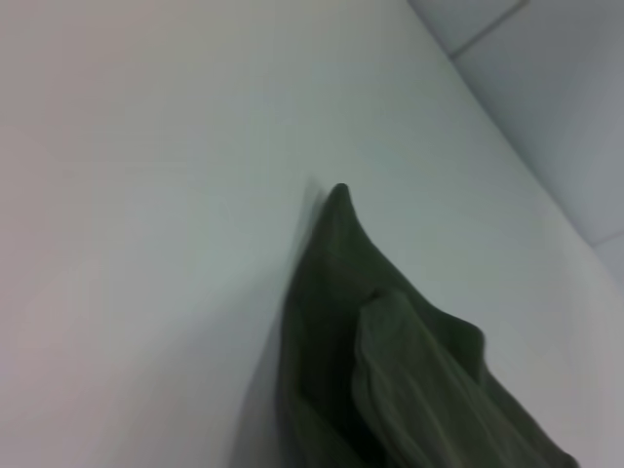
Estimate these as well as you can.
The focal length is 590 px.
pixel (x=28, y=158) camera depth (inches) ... 7.7
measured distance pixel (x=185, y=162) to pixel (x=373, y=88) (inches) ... 12.2
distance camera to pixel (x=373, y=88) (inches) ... 20.8
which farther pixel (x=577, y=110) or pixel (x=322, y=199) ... pixel (x=577, y=110)
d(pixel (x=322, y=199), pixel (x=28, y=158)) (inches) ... 7.0
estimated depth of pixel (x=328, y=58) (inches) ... 18.7
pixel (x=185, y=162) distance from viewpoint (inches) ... 10.2
